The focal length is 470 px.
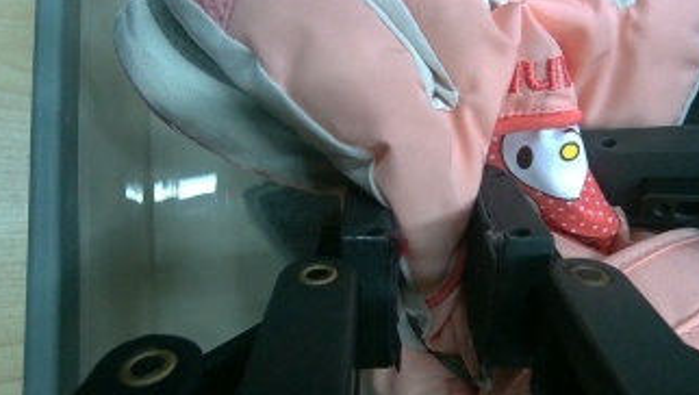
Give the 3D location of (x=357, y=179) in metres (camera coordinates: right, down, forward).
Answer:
(0.001, -0.003, 0.083)

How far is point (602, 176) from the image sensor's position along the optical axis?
0.287 ft

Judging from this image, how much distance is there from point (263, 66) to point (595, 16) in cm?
5.9

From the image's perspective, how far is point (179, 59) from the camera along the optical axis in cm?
7.6

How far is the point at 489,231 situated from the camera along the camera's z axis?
0.08 metres

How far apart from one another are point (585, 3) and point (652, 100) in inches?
0.95

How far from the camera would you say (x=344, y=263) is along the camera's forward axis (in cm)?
7.3

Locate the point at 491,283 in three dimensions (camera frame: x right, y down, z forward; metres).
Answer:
(0.023, 0.014, 0.076)

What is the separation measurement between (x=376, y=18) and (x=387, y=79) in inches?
0.40

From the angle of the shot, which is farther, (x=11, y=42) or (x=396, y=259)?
(x=11, y=42)

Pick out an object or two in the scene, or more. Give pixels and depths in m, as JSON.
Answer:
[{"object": "glove", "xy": [433, 57], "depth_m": 0.081}]

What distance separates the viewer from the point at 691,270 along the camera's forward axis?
7.7 centimetres

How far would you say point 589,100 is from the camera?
0.09 m

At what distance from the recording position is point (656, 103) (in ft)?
0.29

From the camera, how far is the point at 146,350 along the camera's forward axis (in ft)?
0.20

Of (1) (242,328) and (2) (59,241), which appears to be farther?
(1) (242,328)

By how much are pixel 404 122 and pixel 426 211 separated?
0.02m

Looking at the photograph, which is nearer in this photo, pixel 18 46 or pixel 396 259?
pixel 396 259
